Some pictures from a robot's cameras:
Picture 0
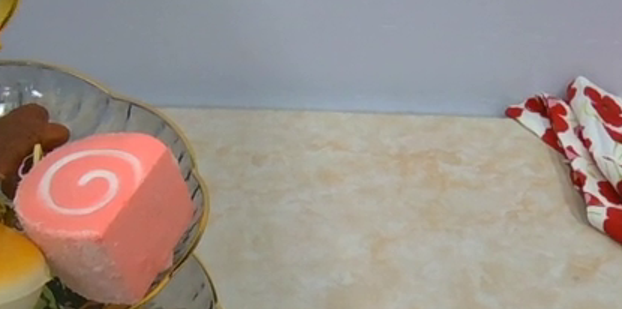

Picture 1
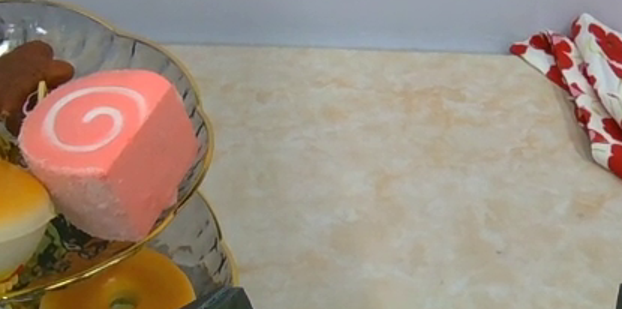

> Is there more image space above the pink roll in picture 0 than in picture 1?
yes
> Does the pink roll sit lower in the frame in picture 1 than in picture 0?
no
